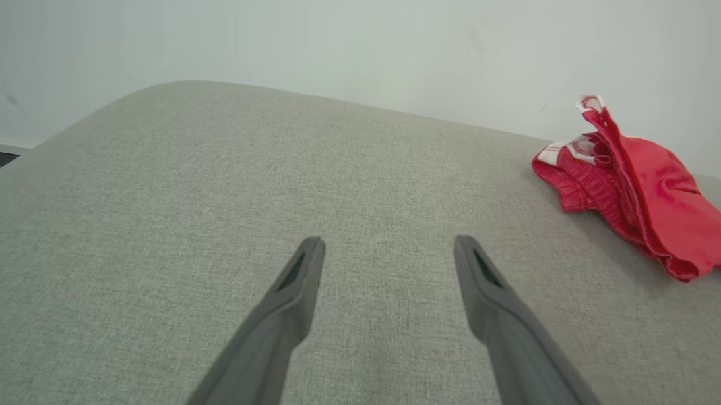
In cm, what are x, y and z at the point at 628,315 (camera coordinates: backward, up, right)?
(-19.6, -7.3, 17.1)

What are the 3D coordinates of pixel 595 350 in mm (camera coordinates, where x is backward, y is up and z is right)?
(-176, -85, 133)

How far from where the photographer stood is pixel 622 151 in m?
0.222

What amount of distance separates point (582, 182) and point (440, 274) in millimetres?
154

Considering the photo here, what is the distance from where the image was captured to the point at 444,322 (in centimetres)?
17.9

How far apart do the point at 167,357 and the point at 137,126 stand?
0.249 meters

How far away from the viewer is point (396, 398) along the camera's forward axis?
5.88 inches

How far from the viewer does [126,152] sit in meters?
0.275

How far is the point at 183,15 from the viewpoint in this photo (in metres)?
0.556

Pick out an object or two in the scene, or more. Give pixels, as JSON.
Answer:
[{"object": "garment", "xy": [652, 192]}]

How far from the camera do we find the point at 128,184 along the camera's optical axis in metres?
0.241

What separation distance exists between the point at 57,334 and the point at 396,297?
0.165 meters

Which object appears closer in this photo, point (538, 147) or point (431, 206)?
point (431, 206)

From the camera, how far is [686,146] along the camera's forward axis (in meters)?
0.609

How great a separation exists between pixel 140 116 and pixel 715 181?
745 millimetres

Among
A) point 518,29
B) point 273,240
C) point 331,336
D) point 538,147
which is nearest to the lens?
point 331,336

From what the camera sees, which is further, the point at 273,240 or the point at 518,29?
the point at 518,29

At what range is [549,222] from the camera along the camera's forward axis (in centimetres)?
25.2
